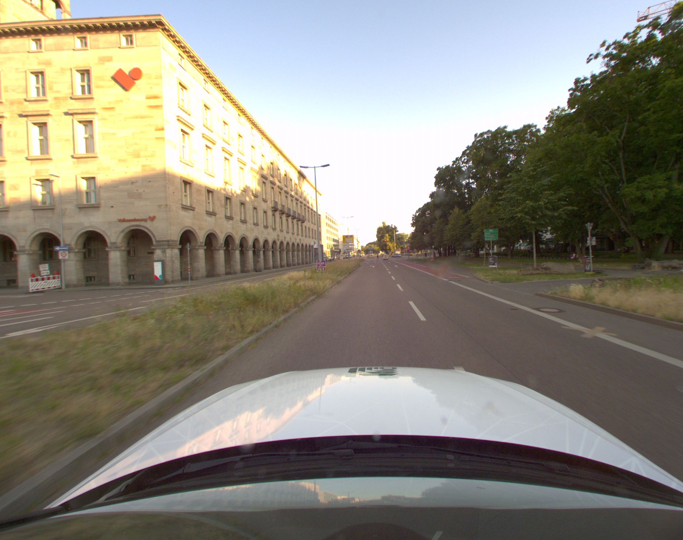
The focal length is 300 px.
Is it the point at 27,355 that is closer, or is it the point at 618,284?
the point at 27,355

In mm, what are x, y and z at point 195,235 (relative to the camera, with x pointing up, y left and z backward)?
(3100, 12820, -27700)

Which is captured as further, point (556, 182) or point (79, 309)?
point (556, 182)

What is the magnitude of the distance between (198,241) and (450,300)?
81.8 ft

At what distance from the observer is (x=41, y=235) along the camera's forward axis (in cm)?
2573

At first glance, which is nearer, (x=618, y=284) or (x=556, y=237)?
(x=618, y=284)

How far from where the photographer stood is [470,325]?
6.32 meters

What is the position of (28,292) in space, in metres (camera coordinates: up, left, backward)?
(-1.56, 23.36, -24.80)

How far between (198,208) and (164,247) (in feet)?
18.4

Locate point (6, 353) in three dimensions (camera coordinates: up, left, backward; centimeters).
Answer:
(-125, 512, -518)

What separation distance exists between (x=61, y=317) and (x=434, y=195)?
1888 inches

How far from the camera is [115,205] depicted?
80.7 ft

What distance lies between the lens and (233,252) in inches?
1373

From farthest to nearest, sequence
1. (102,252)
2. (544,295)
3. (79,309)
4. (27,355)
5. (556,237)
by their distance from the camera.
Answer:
(102,252) → (556,237) → (79,309) → (544,295) → (27,355)

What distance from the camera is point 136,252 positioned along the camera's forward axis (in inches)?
1114

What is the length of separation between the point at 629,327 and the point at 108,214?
102 feet

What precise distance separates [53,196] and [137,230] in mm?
6625

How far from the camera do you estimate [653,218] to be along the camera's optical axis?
18.2m

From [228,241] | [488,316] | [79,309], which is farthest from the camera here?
[228,241]

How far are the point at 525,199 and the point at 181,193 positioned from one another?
26.7m

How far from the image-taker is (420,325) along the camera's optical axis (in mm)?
6486

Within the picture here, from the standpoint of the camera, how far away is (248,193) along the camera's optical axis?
3900cm

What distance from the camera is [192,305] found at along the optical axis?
25.5ft
